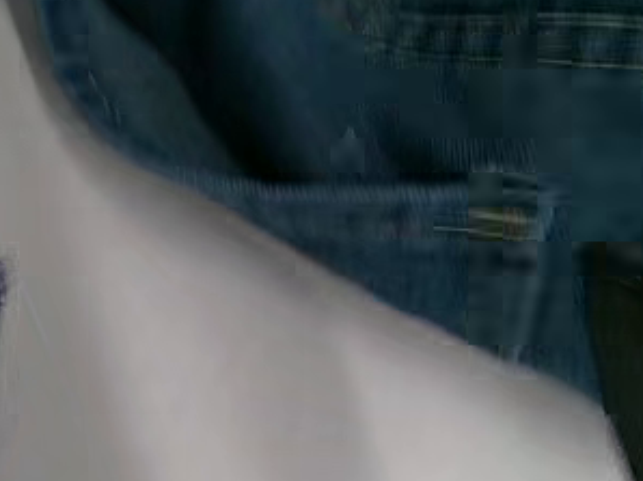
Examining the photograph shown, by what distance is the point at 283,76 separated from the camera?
17.3 cm

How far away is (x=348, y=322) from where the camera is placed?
20.7 centimetres

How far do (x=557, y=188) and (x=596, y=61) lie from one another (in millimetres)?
25

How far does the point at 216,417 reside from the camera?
198 mm

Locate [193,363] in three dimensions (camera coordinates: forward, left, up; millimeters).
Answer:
(200, 31, -29)

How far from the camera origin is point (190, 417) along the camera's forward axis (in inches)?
7.78

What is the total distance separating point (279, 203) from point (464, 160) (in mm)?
39

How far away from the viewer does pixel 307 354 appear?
0.670 feet

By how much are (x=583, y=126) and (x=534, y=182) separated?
18 mm

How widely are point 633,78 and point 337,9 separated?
60 millimetres

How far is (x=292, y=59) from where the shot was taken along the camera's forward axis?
17.4 centimetres

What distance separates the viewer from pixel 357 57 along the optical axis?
181mm

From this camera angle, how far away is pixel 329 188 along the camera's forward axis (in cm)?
16.7

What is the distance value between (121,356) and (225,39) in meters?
0.078

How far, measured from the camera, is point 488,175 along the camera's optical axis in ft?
0.538

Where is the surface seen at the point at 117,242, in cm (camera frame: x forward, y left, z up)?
(20.3, 4.9, -0.1)

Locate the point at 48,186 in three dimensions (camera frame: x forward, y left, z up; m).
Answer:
(0.202, 0.067, 0.013)

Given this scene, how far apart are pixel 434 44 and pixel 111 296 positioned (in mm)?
94
